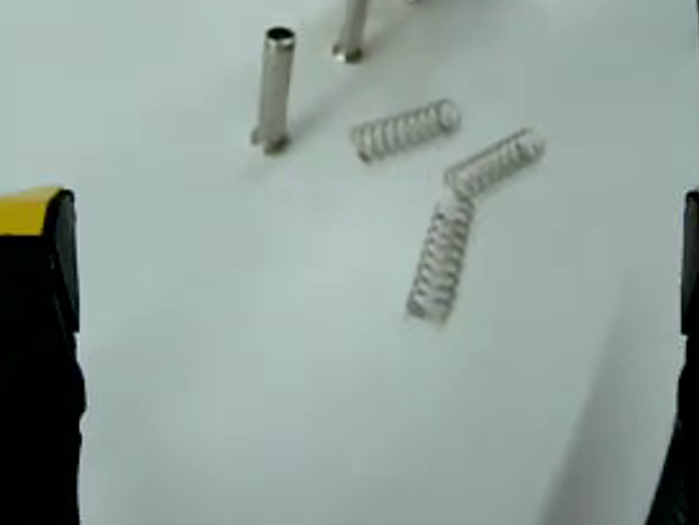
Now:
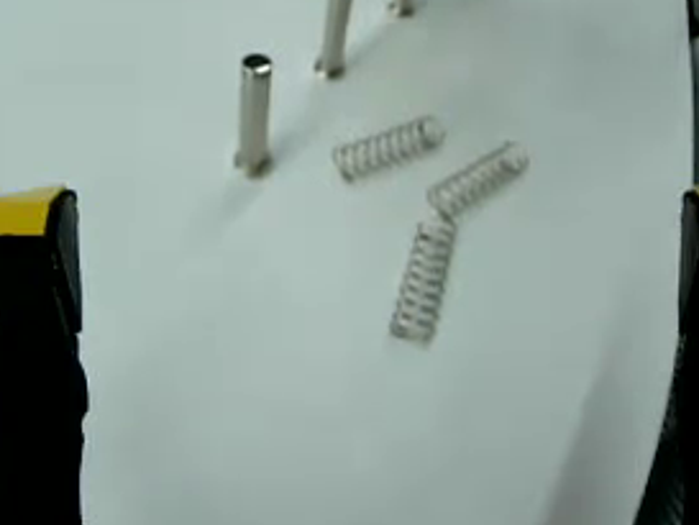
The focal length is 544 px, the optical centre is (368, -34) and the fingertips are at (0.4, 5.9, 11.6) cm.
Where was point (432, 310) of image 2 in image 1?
[449, 288]
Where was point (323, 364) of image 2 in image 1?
[338, 343]
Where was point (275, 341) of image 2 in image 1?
[289, 319]
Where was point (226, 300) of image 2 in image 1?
[240, 277]
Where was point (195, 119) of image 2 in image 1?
[212, 97]
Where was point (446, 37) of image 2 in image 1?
[463, 25]
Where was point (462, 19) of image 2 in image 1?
[476, 9]
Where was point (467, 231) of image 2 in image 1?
[484, 212]
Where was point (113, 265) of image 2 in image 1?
[123, 242]
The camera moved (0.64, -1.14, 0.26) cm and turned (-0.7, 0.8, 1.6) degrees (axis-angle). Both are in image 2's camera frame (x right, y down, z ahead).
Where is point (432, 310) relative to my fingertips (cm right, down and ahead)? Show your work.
Same point in image 1: (449, 288)
Lens distortion: too large to triangulate
Estimated depth ≈ 17.1 cm
Right of the camera ≈ 2.4 cm
Down from the camera ≈ 12.7 cm
Offset = (right, down, depth) - fingertips = (2.4, 12.7, 17.1) - (0.4, 5.9, 11.6) = (2.0, 6.8, 5.5) cm
Between the fingers? no
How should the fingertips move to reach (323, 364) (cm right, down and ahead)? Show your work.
Same point in image 1: (338, 343)
Lens distortion: too large to triangulate
Estimated depth ≈ 14.6 cm
Right of the camera ≈ -1.5 cm
Down from the camera ≈ 13.4 cm
Offset = (right, down, depth) - fingertips = (-1.5, 13.4, 14.6) - (0.4, 5.9, 11.6) = (-1.9, 7.5, 3.0) cm
Between the fingers? no
